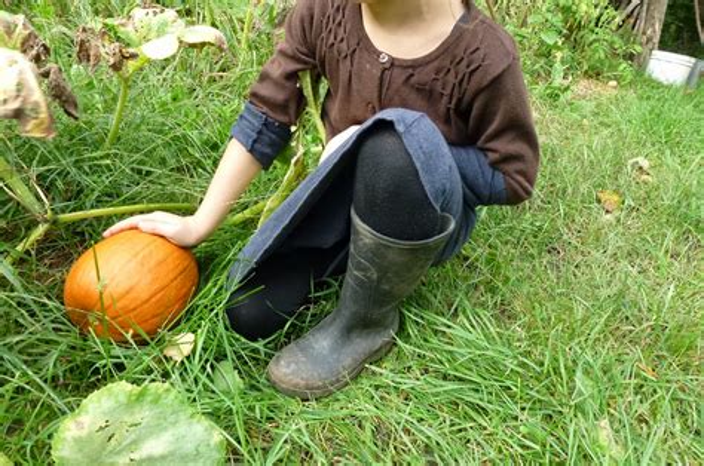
Question: i need the depth for the muddy boot at (357, 313)
Measure in feet. Answer in JSON.
Answer: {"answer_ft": 4.0}

Question: What's the range from the camera to the orange pumpkin in feet? Answer in JSON.
Answer: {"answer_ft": 3.9}

Question: Report the depth value at pixel (487, 181). Measure in feet. Answer in JSON.
Answer: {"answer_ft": 3.9}

Question: camera to pixel (657, 356) distance pls
Measure in feet. Answer in JSON.
Answer: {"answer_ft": 4.3}

Question: In this picture, how far from the camera is pixel (522, 119) in feet? Answer in JSON.
Answer: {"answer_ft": 3.9}

Question: Depth of pixel (79, 340) from the viewer in feet? Answer in JSON.
Answer: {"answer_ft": 3.9}

